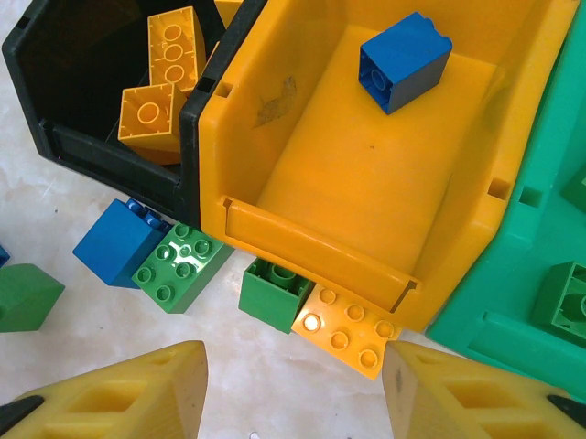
[request] Judging by the image, which way, down or up, should the orange plate located at x=352, y=333 go to reach the single blue brick located at x=405, y=59?
[reply] up
[request] is the green cube located at x=276, y=293 close enough for the fingertips if they can only reach 6 cm?
[reply] nope
[request] Which way in the frame, right or left, does the green brick located at x=179, y=265 need to be nudged to align with the gripper?
[reply] right
[request] For the single blue brick located at x=405, y=59 to end up at the green cube located at x=276, y=293, does it shift right or left?
[reply] left
[request] To land on the single blue brick located at x=405, y=59, should the green brick located at x=179, y=265 move up or down on screen?
[reply] up
